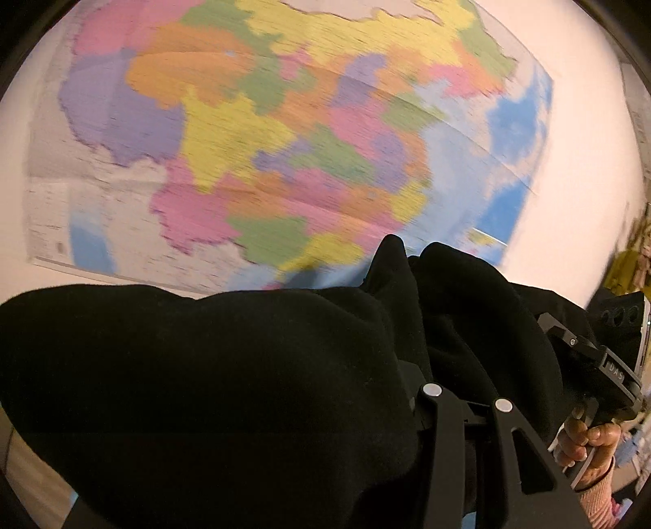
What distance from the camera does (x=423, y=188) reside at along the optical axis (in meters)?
0.311

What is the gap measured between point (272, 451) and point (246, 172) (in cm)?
28.5

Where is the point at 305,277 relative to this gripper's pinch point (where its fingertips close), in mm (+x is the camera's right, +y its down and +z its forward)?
(-29, -42, 227)

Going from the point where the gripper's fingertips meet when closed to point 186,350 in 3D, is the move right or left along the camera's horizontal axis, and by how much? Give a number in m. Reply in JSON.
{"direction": "left", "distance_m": 0.051}

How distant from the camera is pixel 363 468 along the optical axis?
0.203 ft

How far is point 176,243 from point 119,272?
12.6 centimetres

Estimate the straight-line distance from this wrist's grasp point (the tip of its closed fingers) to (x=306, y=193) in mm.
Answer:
219

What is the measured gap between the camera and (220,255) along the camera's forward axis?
31.7 centimetres

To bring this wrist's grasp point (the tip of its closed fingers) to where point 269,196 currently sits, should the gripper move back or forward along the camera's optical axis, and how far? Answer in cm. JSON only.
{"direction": "forward", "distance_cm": 15.8}

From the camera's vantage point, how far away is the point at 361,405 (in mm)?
79

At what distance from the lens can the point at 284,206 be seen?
299 mm

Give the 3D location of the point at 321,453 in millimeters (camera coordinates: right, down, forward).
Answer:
(-1, 51, 63)

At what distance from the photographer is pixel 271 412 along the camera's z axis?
0.233 feet

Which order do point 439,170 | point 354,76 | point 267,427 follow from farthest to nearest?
1. point 439,170
2. point 354,76
3. point 267,427

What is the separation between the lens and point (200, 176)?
257 mm

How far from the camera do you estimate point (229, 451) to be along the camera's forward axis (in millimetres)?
57

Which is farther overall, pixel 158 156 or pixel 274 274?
pixel 274 274

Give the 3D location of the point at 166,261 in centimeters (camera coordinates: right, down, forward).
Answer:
(-22.7, -3.0, 30.5)

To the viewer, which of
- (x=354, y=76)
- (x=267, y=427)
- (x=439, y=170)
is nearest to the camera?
(x=267, y=427)

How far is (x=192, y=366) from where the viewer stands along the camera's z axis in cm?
7.6

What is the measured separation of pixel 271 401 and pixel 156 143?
318mm

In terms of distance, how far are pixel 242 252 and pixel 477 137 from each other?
38.1 centimetres

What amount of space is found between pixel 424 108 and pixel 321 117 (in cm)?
13.7

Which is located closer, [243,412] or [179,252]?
[243,412]

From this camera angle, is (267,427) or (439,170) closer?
(267,427)

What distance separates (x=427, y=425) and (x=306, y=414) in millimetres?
44

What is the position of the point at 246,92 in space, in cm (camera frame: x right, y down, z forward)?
(-8.9, -21.4, 21.3)
